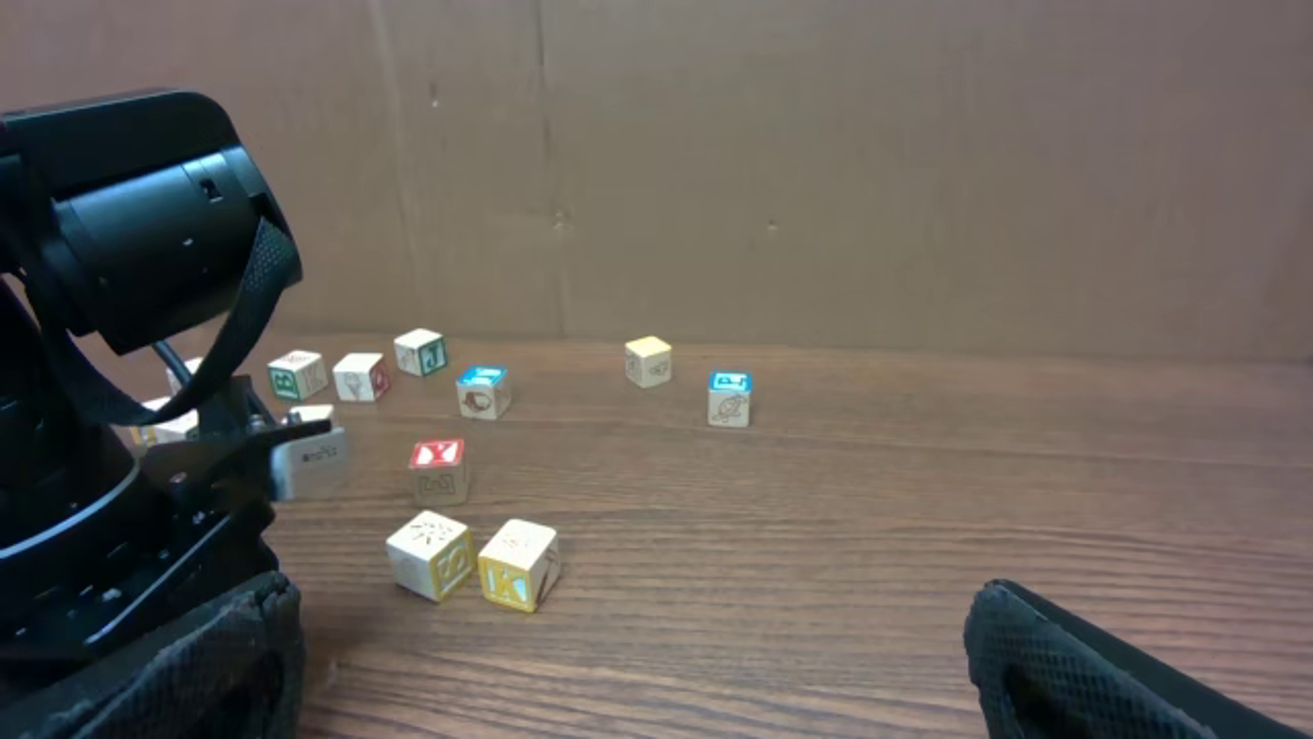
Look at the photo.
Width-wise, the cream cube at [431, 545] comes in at 46 millimeters.
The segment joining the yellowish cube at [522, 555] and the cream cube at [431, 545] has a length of 48 millimeters.
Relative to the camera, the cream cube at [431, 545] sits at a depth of 335 millimeters.
